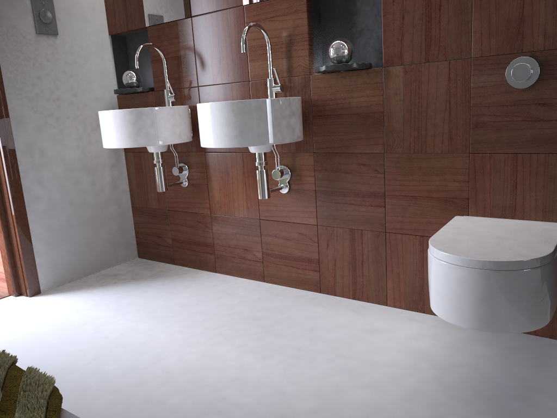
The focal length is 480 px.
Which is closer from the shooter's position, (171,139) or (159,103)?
(171,139)

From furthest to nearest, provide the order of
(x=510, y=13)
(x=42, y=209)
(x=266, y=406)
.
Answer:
(x=42, y=209) > (x=510, y=13) > (x=266, y=406)

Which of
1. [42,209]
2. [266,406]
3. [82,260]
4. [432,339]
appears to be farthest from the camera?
[82,260]

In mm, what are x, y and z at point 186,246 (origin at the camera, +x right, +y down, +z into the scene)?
(-502, 206, 2627)

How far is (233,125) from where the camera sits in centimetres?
174

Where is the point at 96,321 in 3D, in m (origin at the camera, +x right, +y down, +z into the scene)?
(-0.77, 0.48, 2.04)

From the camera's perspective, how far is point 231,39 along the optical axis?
7.09 ft

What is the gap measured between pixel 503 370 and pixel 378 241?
2.17 ft

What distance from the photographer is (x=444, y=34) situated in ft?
5.40

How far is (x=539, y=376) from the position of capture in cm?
144

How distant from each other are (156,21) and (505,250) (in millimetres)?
1951

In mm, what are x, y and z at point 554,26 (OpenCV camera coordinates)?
(834, -551, 1461)

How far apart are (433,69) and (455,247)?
710mm

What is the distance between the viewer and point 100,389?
1.53 m

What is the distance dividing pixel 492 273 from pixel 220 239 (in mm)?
1522

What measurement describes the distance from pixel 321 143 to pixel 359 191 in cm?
26

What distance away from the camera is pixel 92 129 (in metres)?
2.58

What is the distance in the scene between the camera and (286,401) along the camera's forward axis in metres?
1.40

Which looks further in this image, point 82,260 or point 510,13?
point 82,260

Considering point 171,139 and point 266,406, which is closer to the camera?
point 266,406

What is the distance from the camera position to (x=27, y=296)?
2380 millimetres

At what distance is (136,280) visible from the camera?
2515mm

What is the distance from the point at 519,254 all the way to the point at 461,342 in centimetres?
58
